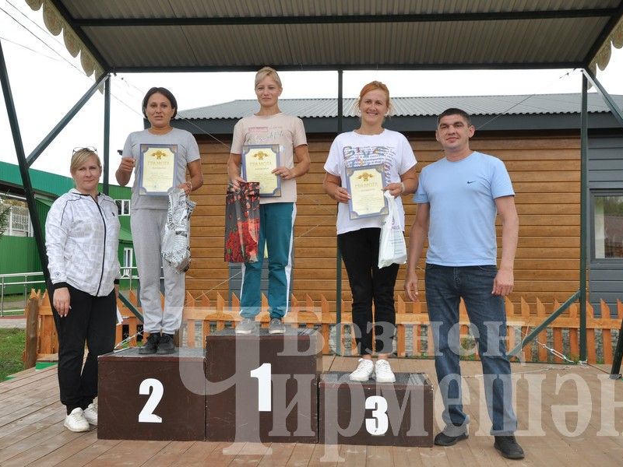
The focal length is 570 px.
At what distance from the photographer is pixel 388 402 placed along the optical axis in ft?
9.63

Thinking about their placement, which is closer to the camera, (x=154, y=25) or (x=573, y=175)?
(x=154, y=25)

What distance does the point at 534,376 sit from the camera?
186 inches

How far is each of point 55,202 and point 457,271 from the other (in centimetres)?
216

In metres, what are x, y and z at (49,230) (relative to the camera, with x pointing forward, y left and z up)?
(3.12, 1.44, 0.01)

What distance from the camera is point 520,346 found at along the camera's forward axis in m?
5.53

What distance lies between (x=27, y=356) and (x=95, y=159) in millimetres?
3103

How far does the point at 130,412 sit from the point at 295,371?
929 mm

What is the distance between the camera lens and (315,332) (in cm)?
314

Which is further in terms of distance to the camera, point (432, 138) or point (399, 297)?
point (432, 138)

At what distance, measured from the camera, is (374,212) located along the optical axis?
3125mm

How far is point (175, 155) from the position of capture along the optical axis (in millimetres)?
3510

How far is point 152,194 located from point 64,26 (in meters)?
2.13

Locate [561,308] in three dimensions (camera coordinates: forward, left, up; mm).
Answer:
(5272, -2269, -683)

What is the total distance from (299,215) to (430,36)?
4471 mm

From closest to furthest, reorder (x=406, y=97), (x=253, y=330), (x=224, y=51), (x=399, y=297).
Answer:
(x=253, y=330) → (x=224, y=51) → (x=399, y=297) → (x=406, y=97)

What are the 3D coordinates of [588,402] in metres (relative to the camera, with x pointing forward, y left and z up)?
(3.85, -1.84, -1.12)

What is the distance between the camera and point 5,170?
21138mm

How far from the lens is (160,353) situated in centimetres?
319

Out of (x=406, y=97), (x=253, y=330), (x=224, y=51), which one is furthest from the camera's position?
(x=406, y=97)

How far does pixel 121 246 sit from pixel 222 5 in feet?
76.2

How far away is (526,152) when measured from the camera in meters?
8.82

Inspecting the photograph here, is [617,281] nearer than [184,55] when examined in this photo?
No
